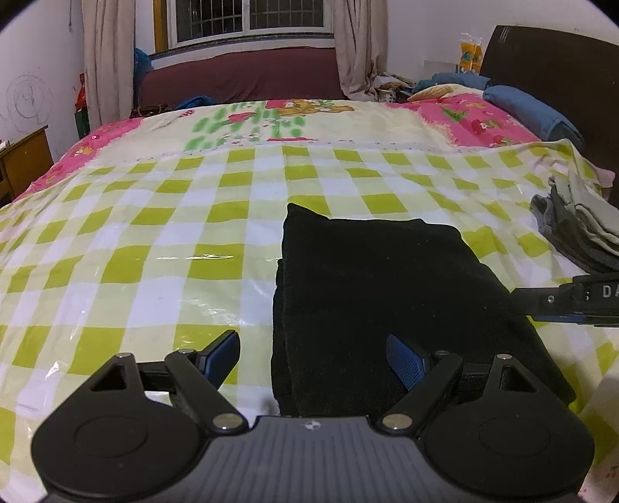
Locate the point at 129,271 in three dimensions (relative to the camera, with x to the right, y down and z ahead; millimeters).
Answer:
(-203, 1, 273)

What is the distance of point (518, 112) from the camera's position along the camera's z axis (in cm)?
62.4

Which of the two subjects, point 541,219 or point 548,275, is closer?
point 548,275

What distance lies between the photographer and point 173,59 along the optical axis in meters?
1.615

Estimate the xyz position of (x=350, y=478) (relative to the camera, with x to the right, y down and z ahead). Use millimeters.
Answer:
(7, 39, 43)

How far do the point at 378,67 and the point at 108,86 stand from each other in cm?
210.1

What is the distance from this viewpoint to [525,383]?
0.226 feet

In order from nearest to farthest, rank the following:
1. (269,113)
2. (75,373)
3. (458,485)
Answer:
(458,485) < (75,373) < (269,113)

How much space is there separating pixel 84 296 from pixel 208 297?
0.510 ft

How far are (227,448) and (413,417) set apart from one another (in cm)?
4.4

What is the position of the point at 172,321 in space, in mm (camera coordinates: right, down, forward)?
(-124, 46, 232)

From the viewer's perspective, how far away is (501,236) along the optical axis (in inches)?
13.65

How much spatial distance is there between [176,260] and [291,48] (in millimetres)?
2086

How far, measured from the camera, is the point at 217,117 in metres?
0.885

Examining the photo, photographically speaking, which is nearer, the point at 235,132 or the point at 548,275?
the point at 548,275

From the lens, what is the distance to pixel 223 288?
26.8cm

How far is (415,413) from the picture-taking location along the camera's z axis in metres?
0.062

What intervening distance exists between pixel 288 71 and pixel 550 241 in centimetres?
201.2

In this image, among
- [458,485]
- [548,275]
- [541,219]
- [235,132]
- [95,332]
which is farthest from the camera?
[235,132]

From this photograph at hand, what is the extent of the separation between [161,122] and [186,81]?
1161 millimetres

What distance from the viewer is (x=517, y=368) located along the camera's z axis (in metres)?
0.075

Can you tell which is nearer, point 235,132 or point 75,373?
point 75,373

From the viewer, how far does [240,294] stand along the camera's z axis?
264 millimetres
